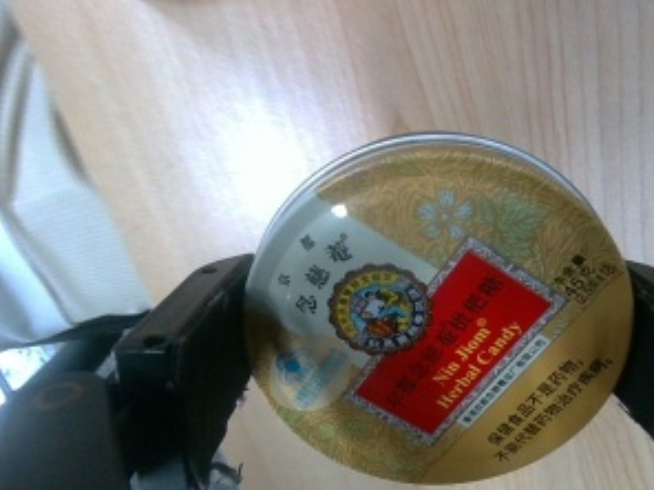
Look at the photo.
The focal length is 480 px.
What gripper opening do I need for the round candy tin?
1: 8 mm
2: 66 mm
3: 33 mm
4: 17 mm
2
